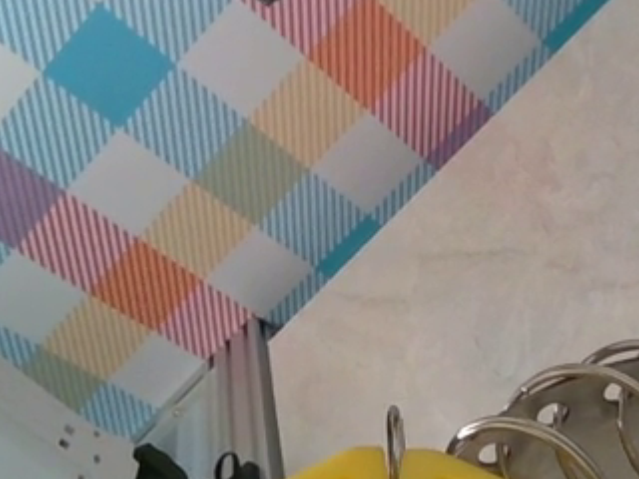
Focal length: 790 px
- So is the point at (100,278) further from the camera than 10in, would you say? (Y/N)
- Y
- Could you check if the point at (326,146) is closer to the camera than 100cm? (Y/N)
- Y
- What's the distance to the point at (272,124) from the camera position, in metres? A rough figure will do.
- roughly 0.80m
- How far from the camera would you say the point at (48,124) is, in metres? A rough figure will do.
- roughly 0.77m
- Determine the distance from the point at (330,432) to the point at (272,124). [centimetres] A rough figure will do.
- roughly 31cm
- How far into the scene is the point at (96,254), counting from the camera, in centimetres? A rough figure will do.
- roughly 85cm
